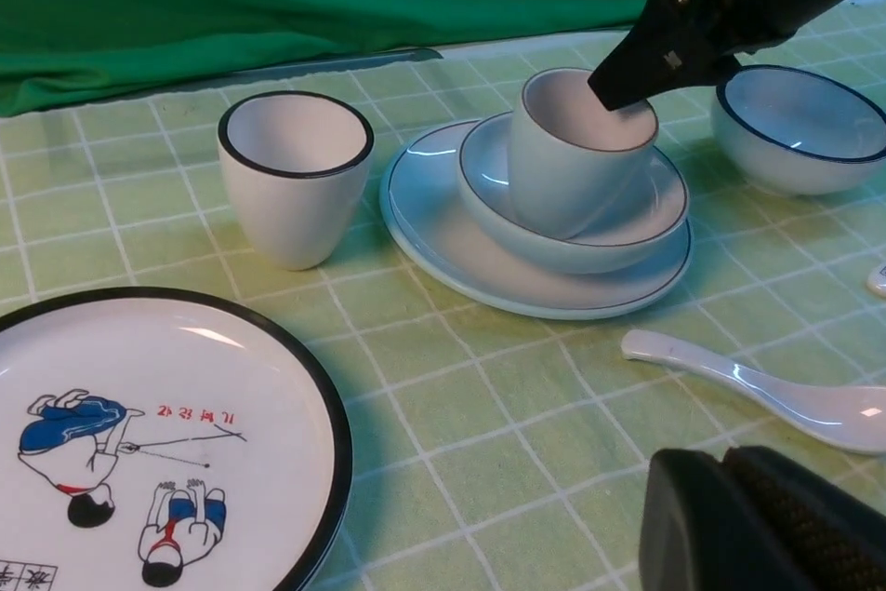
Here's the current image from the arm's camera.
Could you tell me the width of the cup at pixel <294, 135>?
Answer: 6.8 centimetres.
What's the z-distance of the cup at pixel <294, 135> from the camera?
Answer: 43.9 centimetres.
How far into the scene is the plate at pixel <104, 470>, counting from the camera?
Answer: 34.8 centimetres.
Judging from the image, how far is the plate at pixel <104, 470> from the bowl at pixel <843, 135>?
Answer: 49.0 centimetres.
